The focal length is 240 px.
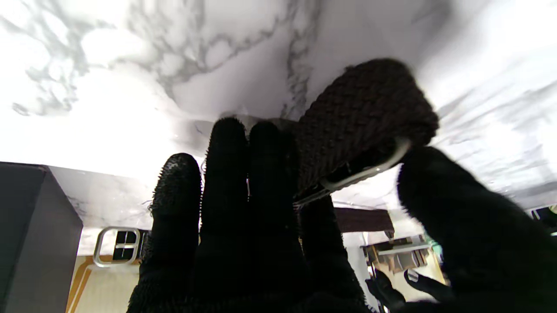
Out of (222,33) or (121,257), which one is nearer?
(222,33)

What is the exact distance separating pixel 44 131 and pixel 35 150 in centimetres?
2.3

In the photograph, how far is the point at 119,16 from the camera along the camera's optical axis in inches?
2.74

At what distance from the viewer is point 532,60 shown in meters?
0.11

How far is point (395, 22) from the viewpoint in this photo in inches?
3.26

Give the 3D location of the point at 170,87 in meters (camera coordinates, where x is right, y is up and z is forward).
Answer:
(-0.042, 0.029, 0.097)

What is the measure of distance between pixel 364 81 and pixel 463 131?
12.1cm

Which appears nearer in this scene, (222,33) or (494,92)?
(222,33)

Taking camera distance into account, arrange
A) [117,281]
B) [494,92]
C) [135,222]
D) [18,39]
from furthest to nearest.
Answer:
[117,281] → [135,222] → [494,92] → [18,39]

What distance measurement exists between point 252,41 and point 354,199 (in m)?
0.25

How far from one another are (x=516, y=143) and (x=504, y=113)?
0.08 metres

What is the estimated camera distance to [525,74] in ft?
0.38

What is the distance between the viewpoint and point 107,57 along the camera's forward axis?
0.08 metres

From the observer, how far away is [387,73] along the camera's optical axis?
92 millimetres

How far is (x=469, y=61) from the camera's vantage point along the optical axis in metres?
0.10

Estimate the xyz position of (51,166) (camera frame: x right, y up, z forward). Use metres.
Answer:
(-0.130, -0.004, 0.138)

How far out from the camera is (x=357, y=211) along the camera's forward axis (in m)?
0.34
